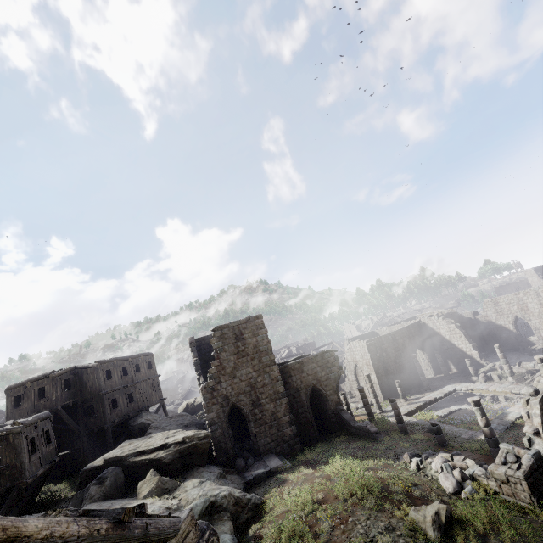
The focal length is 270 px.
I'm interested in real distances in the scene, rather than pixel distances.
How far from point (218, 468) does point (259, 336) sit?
8910 millimetres

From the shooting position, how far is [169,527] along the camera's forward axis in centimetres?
380

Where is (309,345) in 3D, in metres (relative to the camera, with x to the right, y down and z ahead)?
(9.20, 18.10, 66.19)

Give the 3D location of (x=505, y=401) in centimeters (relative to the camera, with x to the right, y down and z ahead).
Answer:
(1957, 1091, 2273)

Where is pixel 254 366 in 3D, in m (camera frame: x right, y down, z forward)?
(-1.28, 7.34, 21.06)

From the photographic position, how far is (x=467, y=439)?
709 inches

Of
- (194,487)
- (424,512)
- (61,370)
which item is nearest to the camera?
(424,512)

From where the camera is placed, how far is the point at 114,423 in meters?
24.7

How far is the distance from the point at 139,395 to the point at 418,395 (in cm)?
3024

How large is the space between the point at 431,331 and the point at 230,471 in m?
30.5

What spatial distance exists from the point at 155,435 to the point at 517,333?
43.3m

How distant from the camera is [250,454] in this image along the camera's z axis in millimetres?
19781

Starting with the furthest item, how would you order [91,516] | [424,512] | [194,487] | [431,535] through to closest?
[194,487] → [424,512] → [431,535] → [91,516]

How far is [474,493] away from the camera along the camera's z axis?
11.7 metres

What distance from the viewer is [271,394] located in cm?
2073

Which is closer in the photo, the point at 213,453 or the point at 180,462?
the point at 180,462

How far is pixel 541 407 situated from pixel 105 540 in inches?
674

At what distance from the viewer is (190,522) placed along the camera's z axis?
4.26 m

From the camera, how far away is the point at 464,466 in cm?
1330

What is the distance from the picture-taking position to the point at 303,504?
12328mm

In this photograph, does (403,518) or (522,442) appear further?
(522,442)

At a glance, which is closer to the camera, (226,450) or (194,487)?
(194,487)

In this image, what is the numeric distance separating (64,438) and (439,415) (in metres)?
33.2
